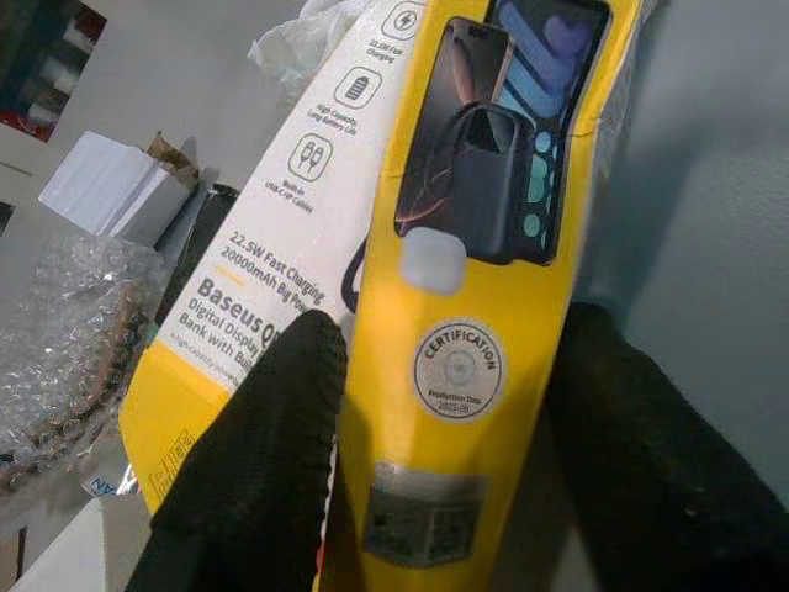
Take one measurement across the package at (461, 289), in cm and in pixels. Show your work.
Actual size: about 3.3 cm
Opposite edges: (366, 263), (563, 317)
Size in the image = sqrt((563 - 366)^2 + (317 - 263)^2) = 204 px
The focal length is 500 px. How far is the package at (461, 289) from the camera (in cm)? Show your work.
Distance = focal length * actual size / size in the image = 500 * 3.3 / 204 = 8.1 cm
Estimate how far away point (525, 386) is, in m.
0.077
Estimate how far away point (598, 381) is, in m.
0.076
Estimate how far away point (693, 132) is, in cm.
10.2
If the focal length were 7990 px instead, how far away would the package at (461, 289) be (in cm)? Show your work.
Distance = focal length * actual size / size in the image = 7990 * 3.3 / 204 = 129.2 cm
